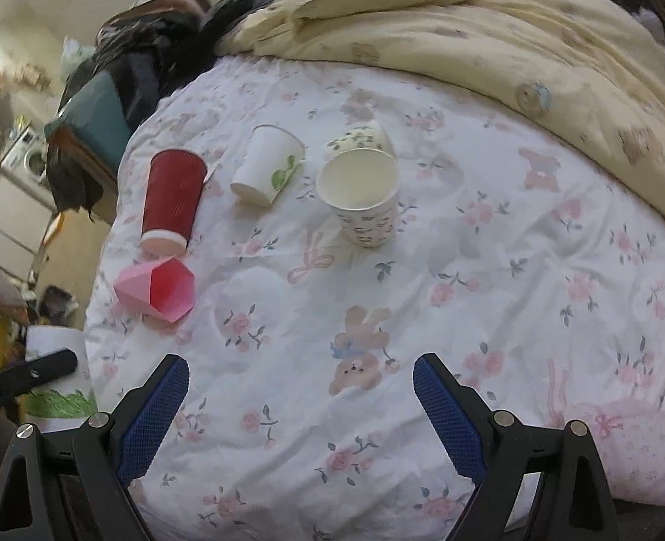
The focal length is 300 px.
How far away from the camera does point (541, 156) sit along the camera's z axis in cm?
25.9

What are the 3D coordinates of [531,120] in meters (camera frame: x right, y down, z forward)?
(0.258, -0.188, 0.282)

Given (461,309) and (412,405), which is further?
(461,309)

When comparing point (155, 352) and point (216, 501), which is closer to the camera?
point (216, 501)

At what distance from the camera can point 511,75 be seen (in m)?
0.264

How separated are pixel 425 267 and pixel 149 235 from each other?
0.990ft

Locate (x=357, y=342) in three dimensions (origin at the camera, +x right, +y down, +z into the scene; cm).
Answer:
(2.1, 5.9, 24.2)

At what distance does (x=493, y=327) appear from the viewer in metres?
0.212

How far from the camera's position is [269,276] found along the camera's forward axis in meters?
0.299

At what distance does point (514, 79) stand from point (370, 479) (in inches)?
17.33

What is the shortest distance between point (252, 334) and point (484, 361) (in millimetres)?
208

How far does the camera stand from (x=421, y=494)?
16.0 cm

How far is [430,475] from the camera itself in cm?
16.5

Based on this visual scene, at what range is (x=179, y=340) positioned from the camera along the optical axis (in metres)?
0.282

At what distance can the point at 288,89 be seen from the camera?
1.549ft

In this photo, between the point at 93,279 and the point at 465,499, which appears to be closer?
the point at 465,499

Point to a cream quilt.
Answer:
[483, 24]

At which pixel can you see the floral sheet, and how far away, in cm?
(483, 301), 22.5 cm

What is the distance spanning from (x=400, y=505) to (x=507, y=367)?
0.421ft
